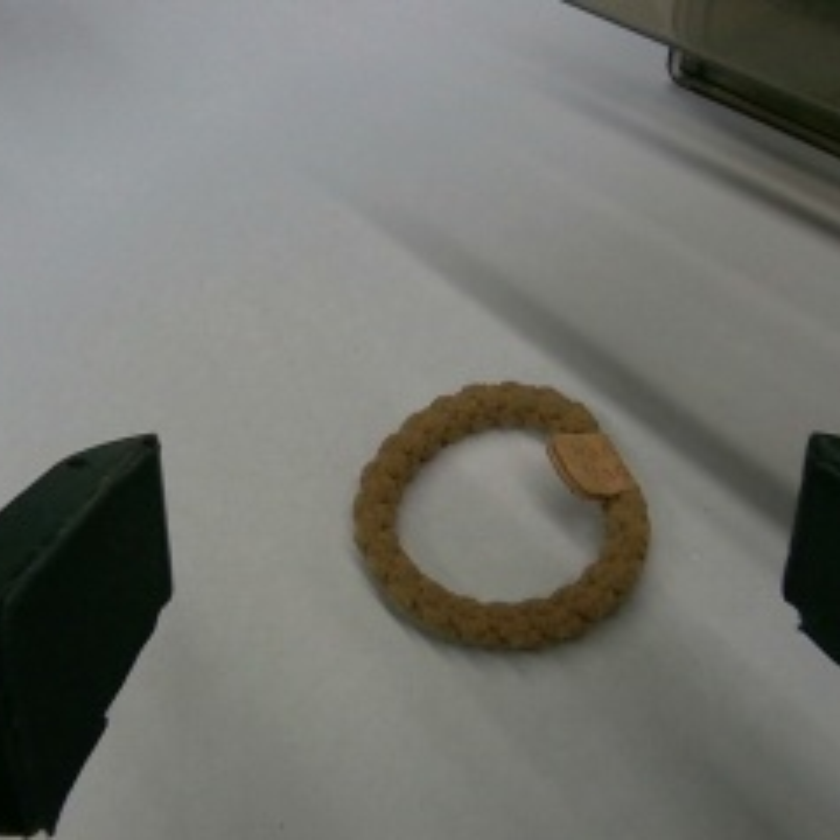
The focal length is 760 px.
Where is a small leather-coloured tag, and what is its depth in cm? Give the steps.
Location: (593, 470)
Edges: (570, 434), (606, 494)
Span in pixels = √((606 - 570)² + (494 - 434)²) = 70 px
Physical span ≈ 1.4 cm
Depth = focal length × physical span / span in pixels = 760 × 1.4 / 70 = 15.2 cm
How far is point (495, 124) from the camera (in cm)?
22.0
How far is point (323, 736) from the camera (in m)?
0.133
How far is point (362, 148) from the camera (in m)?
0.223
